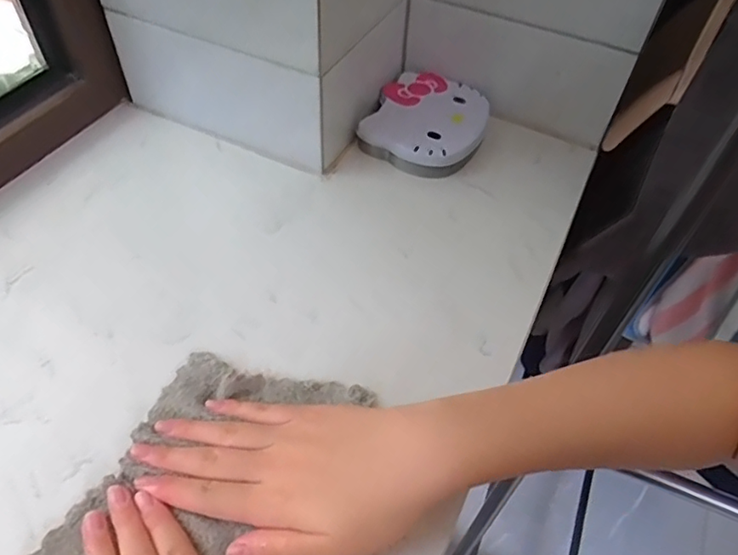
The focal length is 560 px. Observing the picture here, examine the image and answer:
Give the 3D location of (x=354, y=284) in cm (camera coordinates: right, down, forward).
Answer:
(-1.1, 0.5, 41.2)

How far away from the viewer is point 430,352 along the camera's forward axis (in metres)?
0.38

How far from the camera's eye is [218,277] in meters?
0.41

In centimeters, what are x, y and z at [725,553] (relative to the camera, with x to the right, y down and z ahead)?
(53.6, 41.4, 84.6)

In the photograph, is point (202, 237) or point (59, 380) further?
point (202, 237)

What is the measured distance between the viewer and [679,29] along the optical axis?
0.67 m

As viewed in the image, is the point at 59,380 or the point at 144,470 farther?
the point at 59,380

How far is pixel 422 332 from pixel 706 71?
0.25 metres

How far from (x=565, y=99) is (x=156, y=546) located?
46.7cm

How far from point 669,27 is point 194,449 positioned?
2.292ft

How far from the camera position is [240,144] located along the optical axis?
495 millimetres

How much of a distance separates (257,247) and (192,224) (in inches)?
2.22

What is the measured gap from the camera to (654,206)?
0.40m

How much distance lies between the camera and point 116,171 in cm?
46.8

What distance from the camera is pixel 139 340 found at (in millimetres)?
371

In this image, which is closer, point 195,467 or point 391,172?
point 195,467

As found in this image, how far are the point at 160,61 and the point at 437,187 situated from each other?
0.837 feet

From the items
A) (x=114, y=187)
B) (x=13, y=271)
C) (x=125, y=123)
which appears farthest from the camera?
(x=125, y=123)

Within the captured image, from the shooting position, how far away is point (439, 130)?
1.585 ft

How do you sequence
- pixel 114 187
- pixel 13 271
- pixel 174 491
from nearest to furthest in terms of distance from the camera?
pixel 174 491, pixel 13 271, pixel 114 187

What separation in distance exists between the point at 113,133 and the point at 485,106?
33.8 cm

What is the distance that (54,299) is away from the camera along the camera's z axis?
1.266 feet

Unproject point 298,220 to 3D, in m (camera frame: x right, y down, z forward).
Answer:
(-0.056, -0.046, 0.447)
